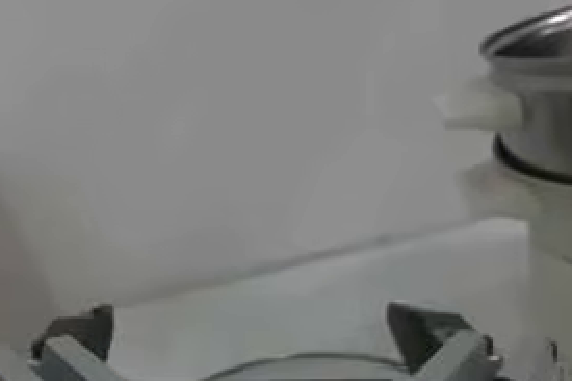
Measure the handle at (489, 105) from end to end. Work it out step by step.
Actual size ≈ 5.4 cm
Endpoints: (435, 105), (521, 105)
Size in the image = 521 - 435 = 86 px
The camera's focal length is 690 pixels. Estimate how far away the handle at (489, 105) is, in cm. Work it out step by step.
Distance from the camera = focal length · actual size / size in the image = 690 · 5.4 / 86 = 43.3 cm
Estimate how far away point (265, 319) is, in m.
0.644
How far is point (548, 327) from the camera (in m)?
0.467
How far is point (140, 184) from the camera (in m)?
0.759
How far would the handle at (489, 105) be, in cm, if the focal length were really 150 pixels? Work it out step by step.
Distance from the camera = focal length · actual size / size in the image = 150 · 5.4 / 86 = 9.4 cm
